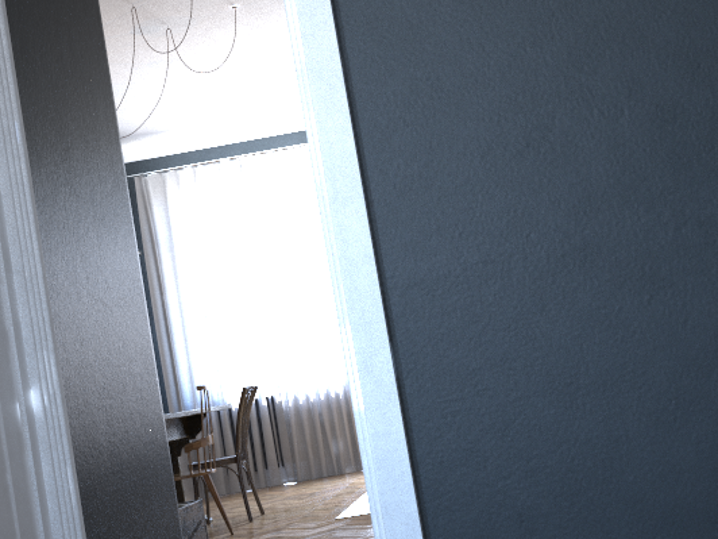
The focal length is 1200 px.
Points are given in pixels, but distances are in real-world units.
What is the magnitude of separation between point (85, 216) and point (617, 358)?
2.37 m

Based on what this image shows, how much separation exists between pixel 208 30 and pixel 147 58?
0.60 metres

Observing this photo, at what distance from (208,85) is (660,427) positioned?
6.78 m

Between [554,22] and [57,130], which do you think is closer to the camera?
[554,22]

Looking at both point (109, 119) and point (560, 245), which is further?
point (109, 119)

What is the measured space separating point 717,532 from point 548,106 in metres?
0.95

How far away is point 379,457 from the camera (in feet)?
8.04

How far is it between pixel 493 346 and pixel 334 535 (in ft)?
11.7

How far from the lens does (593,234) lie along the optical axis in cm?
245

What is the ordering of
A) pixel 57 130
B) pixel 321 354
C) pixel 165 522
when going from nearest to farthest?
1. pixel 57 130
2. pixel 165 522
3. pixel 321 354

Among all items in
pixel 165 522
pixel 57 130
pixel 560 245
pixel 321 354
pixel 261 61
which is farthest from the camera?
pixel 321 354

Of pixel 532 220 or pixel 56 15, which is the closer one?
pixel 532 220

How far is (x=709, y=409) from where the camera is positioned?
239 centimetres

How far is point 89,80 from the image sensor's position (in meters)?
4.57

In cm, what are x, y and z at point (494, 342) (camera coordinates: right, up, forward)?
(28, -15, 247)

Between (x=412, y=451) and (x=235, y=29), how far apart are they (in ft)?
16.6

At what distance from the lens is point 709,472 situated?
7.82 feet

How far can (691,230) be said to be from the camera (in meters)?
2.43

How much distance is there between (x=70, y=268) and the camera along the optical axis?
4.02 meters

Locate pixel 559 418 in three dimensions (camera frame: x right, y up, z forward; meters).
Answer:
(0.41, -0.31, 2.43)

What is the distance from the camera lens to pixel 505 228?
2480 millimetres

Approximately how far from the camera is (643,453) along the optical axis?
7.90 ft

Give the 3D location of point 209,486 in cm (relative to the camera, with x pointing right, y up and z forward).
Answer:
(-82, -121, 677)
